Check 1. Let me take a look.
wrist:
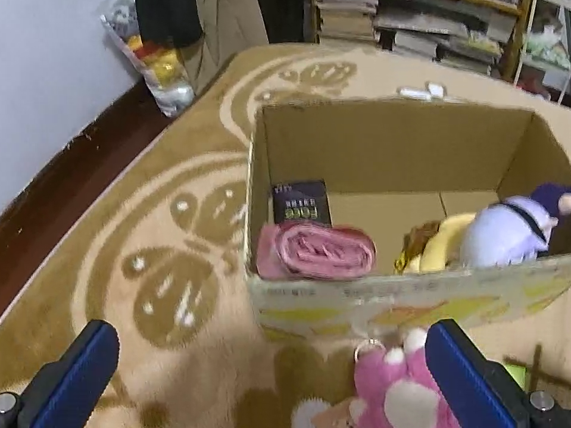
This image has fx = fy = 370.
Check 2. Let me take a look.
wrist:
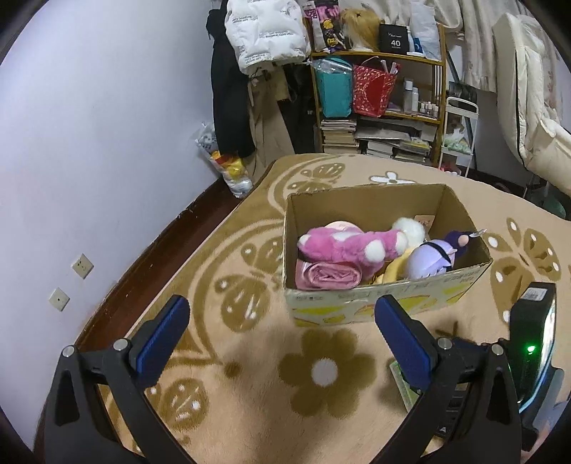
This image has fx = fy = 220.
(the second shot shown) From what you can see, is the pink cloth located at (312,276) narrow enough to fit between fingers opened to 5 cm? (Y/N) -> Y.
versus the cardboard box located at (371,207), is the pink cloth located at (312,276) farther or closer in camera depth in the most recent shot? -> Closer.
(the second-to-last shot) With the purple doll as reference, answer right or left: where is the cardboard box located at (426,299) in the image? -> Left.
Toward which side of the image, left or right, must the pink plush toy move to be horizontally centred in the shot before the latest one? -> Left.
